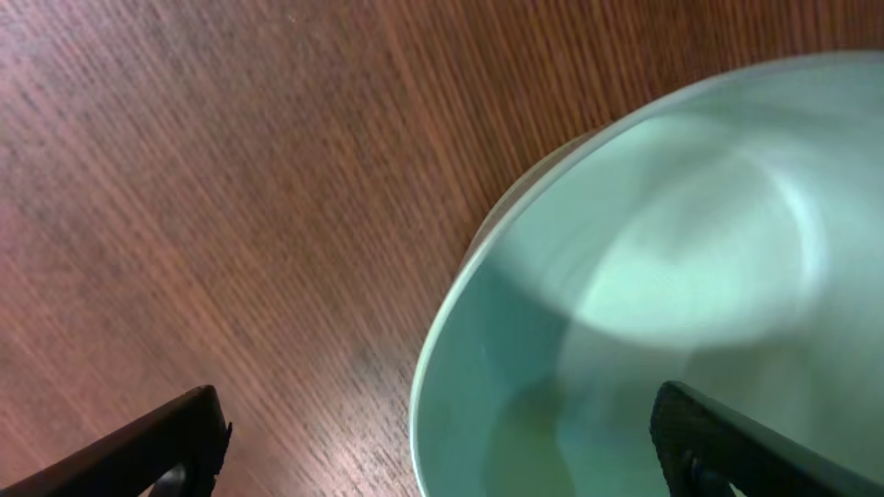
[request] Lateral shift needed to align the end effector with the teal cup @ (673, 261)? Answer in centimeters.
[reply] right 6.2 cm
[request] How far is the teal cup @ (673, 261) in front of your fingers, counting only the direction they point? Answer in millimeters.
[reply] 35 mm
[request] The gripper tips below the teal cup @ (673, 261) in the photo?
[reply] yes
